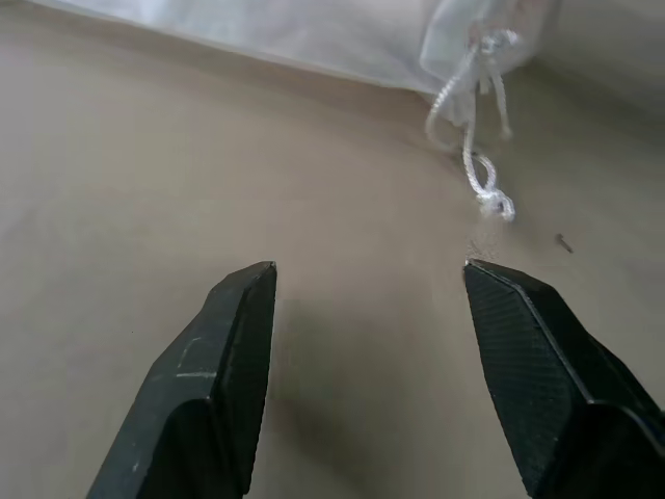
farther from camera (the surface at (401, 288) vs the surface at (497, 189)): The surface at (497, 189)
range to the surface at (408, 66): 150 mm
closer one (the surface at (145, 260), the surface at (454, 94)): The surface at (145, 260)
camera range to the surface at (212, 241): 116 mm
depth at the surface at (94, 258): 108 mm
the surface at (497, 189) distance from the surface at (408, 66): 57 mm
